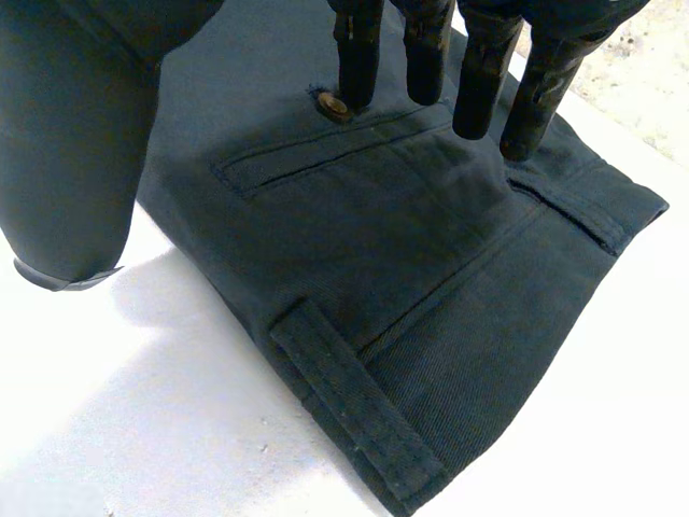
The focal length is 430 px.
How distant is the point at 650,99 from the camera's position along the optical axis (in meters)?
0.512

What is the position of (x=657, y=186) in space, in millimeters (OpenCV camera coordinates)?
(312, -67, 414)

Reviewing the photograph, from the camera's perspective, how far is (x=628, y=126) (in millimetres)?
536

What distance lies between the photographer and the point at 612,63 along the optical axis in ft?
1.710

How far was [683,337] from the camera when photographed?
0.236 metres

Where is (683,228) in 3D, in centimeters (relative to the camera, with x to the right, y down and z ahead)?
(29.1, -2.2, 35.7)

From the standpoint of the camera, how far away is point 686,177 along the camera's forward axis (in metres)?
0.496

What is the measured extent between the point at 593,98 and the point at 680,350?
434mm

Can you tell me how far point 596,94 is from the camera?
542 mm

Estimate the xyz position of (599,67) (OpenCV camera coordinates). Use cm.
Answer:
(32.6, -23.7, 53.1)

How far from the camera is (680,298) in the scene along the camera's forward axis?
26.5 centimetres

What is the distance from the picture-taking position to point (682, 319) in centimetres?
24.9

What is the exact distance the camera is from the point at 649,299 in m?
0.248
